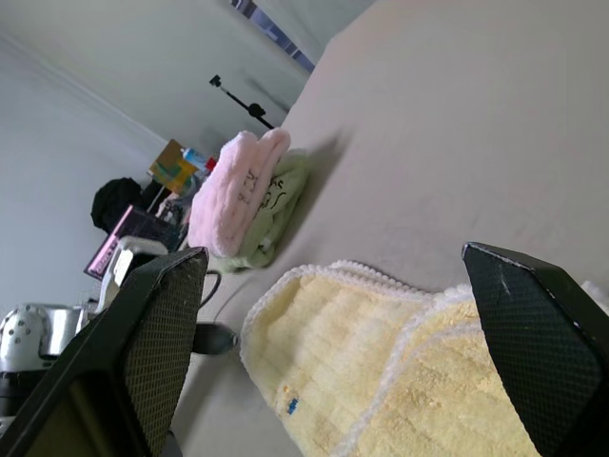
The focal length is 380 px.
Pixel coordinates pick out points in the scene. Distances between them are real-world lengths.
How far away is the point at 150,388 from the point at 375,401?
149 mm

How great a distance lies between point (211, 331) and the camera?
31.4 centimetres

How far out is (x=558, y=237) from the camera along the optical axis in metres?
0.165

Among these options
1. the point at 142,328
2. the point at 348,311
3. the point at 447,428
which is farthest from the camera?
the point at 348,311

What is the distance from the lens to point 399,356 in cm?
18.8

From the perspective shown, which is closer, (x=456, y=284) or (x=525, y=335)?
(x=525, y=335)

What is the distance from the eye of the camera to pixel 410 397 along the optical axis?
0.564 feet

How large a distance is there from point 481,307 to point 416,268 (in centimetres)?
13.8

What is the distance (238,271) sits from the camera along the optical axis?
50.2cm

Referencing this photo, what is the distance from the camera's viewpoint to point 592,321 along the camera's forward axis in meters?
0.062

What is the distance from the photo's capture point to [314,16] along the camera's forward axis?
1.165 m

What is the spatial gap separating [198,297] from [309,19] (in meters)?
1.280

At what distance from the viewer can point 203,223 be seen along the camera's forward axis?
16.95 inches

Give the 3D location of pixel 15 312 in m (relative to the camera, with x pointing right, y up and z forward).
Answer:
(-0.265, -0.080, 0.347)

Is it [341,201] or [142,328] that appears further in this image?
[341,201]

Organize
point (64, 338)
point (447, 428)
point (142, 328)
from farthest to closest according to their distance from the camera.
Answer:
point (64, 338)
point (447, 428)
point (142, 328)

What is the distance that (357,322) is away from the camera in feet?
0.760

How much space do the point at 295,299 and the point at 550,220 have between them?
191 millimetres

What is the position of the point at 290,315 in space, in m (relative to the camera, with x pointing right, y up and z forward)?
(-0.007, -0.070, 0.300)

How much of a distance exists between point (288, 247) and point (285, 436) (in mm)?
197

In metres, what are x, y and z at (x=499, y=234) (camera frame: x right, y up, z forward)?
(0.102, -0.004, 0.191)

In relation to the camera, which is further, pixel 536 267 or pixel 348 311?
pixel 348 311

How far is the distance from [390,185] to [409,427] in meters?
0.185
